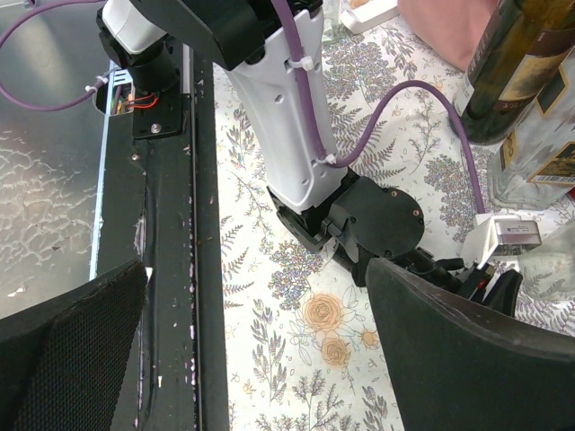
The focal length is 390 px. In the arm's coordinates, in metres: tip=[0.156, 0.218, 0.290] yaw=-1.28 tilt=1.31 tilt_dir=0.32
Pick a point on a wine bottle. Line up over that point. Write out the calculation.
Wine bottle: at (535, 27)
Going straight down, the gripper lands at: (296, 350)
Error right in the image ≈ 0.219 m
Error up in the image ≈ 0.233 m
Image right, in the arm's axes = (cos(yaw), sin(yaw)) = (cos(-1.28), sin(-1.28)) = (0.287, -0.958)
Image up, in the arm's axes = (-sin(yaw), cos(yaw)) = (0.958, 0.287)
Move = error right × image right + error up × image up = 0.219 × (0.287, -0.958) + 0.233 × (0.958, 0.287) = (0.286, -0.143) m
Target = tip + move = (0.156, 0.218) + (0.286, -0.143) = (0.442, 0.075) m
Length of the move = √(0.286² + (-0.143)²) = 0.320 m
Already lined up (within 0.02 m)? 0.320 ≥ 0.02, so no
